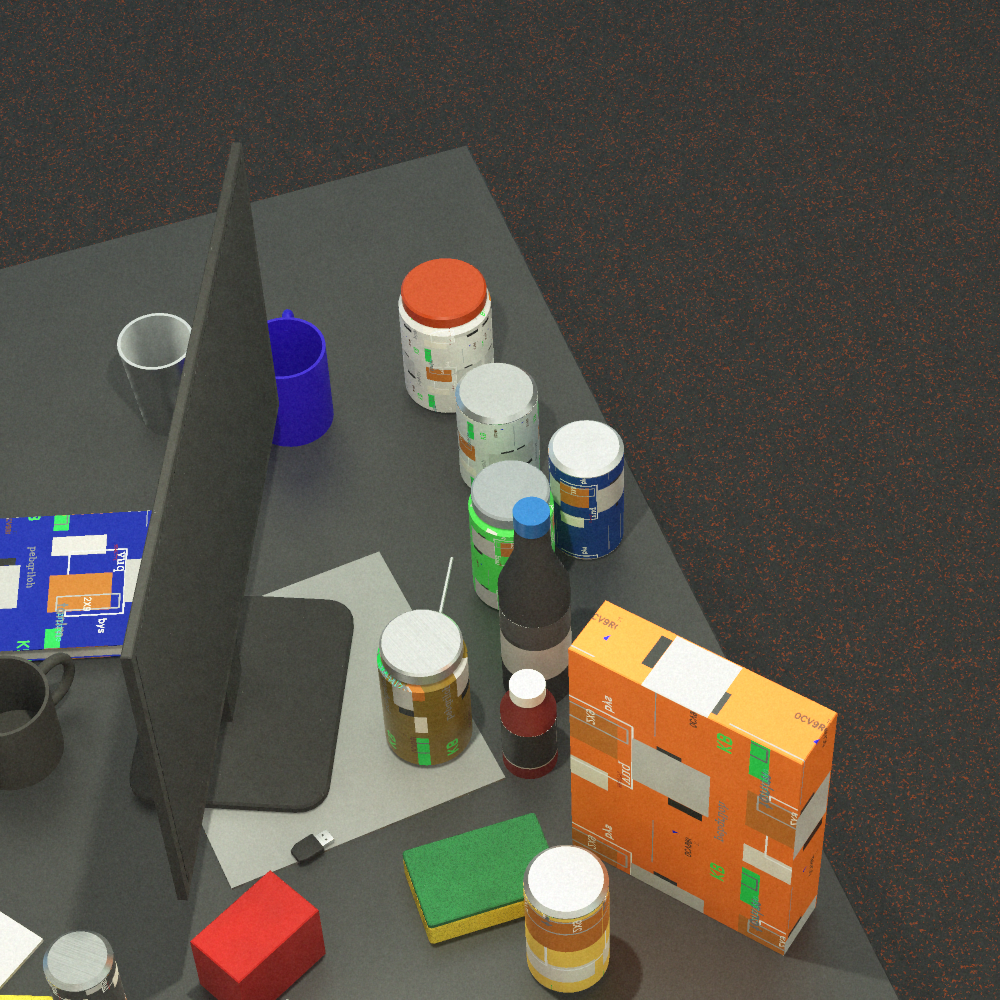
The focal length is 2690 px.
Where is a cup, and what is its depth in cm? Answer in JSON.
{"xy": [155, 365], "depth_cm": 251.9}
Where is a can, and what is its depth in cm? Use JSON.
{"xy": [496, 418], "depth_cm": 237.7}
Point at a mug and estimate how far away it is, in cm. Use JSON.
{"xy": [300, 381], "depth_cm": 244.5}
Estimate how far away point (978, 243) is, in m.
3.966
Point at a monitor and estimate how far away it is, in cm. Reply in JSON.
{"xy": [205, 579], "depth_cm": 209.1}
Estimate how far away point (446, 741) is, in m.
2.247
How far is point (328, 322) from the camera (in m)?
2.609
